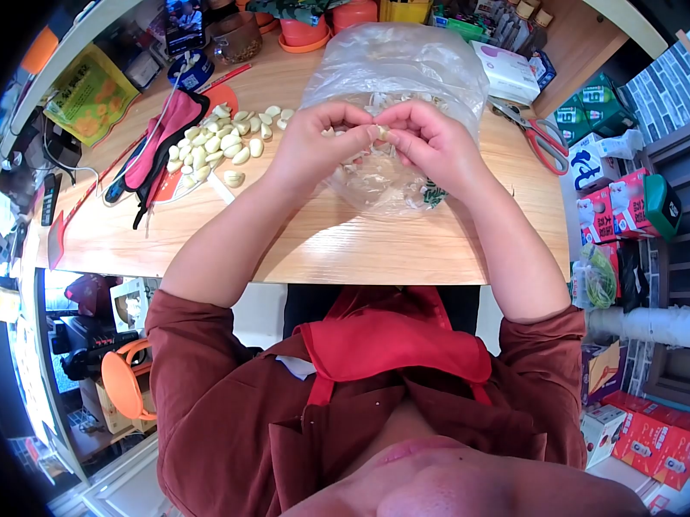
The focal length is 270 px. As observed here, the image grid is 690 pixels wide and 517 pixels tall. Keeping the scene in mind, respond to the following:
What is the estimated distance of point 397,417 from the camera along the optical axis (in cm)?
19.9

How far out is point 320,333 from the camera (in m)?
0.297

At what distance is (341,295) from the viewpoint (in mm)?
561

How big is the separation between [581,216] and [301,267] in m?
1.476

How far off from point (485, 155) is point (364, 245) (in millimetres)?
216

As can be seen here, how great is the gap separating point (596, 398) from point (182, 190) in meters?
1.695

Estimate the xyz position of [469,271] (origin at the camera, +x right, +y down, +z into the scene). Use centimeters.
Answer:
(15.2, 1.6, 30.0)

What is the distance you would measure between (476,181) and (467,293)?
1.259 ft

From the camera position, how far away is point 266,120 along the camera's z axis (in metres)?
0.325

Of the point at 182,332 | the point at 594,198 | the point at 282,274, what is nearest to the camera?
the point at 182,332

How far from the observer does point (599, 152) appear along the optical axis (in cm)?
74.8

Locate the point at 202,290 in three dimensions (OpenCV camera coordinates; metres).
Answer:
(-0.152, 0.033, 0.249)

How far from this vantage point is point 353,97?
0.315 metres

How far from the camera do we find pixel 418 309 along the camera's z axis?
0.510 m

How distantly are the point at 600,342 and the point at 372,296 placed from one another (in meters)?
1.345

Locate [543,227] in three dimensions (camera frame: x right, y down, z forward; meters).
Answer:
(0.277, -0.045, 0.294)

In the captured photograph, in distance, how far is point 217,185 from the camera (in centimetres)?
32.6

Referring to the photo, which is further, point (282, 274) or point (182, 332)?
point (282, 274)

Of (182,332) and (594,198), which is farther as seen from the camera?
(594,198)

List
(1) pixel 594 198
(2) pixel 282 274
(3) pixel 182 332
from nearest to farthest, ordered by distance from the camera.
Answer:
(3) pixel 182 332, (2) pixel 282 274, (1) pixel 594 198

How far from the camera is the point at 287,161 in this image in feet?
0.725

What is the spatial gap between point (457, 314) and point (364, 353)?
0.354m
